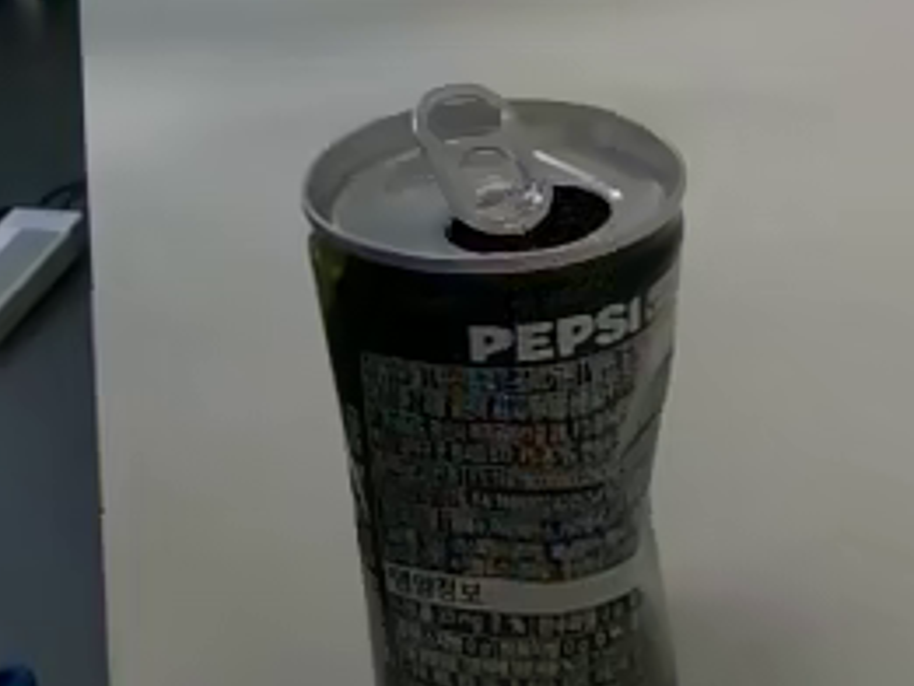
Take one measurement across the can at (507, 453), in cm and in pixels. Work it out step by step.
Real size ≈ 4.2 cm
Opposite edges: (348, 451), (652, 455)
Size in the image = √((652 - 348)² + (455 - 451)²) = 304 px
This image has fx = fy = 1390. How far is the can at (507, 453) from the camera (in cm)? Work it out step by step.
Depth = focal length · real size / size in the image = 1390 · 4.2 / 304 = 19.2 cm
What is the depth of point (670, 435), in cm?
30.7
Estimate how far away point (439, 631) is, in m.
0.20
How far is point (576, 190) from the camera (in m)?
0.19
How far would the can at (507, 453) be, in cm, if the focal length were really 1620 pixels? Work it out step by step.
Depth = focal length · real size / size in the image = 1620 · 4.2 / 304 = 22.4 cm
